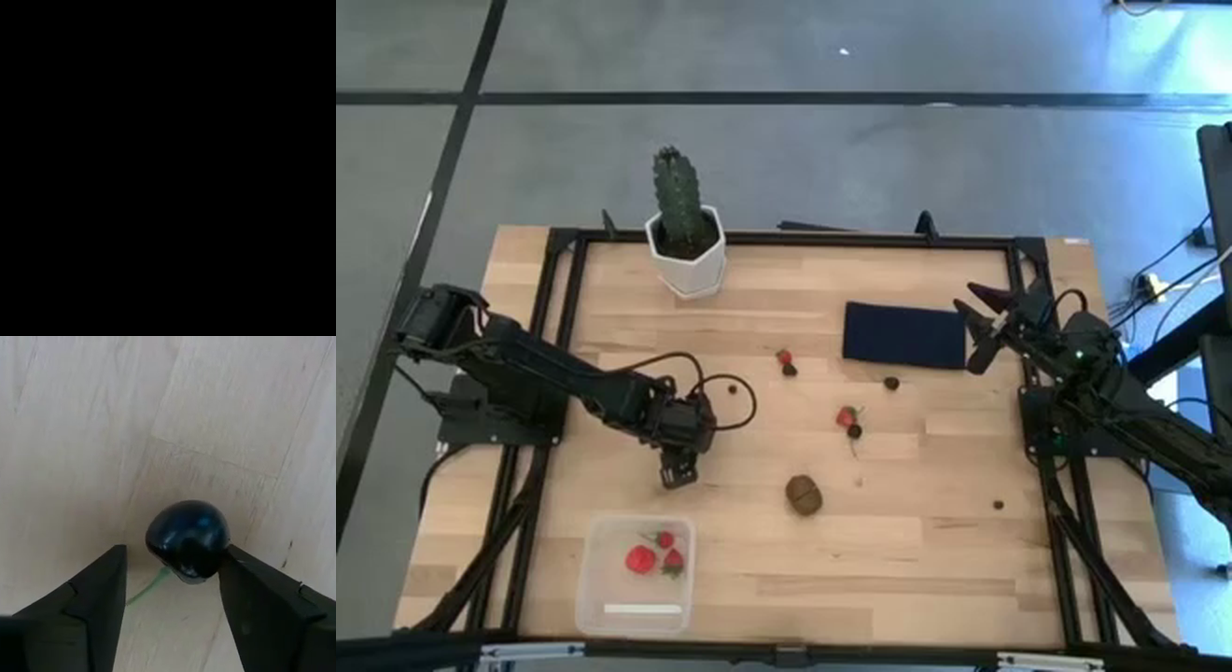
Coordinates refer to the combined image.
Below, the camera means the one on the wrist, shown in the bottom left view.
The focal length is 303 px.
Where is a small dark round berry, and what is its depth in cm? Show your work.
Pixel: (189, 540)
Edge pixels: (166, 565), (217, 510)
Apparent size = √((217 − 166)² + (565 − 510)²) = 75 px
Real size ≈ 2.3 cm
Distance = focal length × real size / apparent size = 303 × 2.3 / 75 = 9.3 cm
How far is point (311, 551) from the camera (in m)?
0.106
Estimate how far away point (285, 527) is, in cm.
10.5
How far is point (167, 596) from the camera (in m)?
0.109
